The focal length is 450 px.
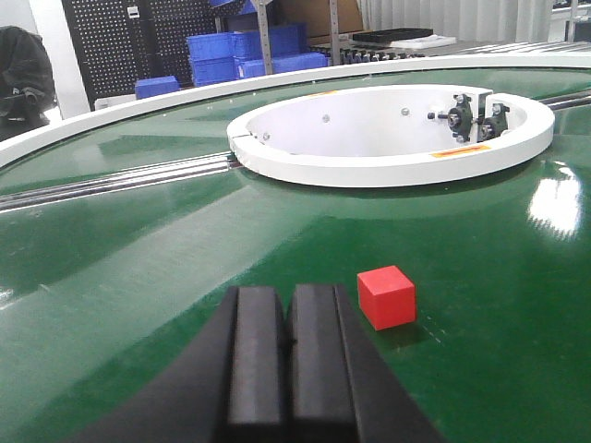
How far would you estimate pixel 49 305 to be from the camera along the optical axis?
1.494 feet

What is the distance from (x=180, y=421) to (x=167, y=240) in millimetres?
511

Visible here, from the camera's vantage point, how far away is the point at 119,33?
4.059m

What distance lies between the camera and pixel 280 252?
1.657 feet

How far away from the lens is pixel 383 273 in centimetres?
38.0

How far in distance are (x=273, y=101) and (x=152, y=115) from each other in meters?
0.375

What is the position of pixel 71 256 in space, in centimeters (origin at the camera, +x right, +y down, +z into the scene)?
(-26.0, 6.6, 55.8)

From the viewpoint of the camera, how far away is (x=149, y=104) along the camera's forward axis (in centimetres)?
144.8

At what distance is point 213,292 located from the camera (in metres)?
0.444

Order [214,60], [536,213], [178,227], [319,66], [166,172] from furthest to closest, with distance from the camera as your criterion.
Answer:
1. [214,60]
2. [319,66]
3. [166,172]
4. [178,227]
5. [536,213]

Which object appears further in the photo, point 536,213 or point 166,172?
point 166,172

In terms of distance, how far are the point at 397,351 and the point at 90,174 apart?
71.8 cm

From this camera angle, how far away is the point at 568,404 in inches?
11.23

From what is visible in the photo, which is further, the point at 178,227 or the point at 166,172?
the point at 166,172

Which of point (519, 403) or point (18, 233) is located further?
point (18, 233)

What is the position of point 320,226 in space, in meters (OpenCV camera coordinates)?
(0.043, 0.030, 0.555)

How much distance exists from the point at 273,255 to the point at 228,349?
408 mm

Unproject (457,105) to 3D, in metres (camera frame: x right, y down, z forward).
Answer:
(0.380, -0.213, 1.013)

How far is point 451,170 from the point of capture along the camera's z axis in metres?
0.616

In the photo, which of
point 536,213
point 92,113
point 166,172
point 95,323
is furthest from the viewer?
point 92,113

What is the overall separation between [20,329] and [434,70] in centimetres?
149.3

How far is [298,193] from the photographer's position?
665 mm

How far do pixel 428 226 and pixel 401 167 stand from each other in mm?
117
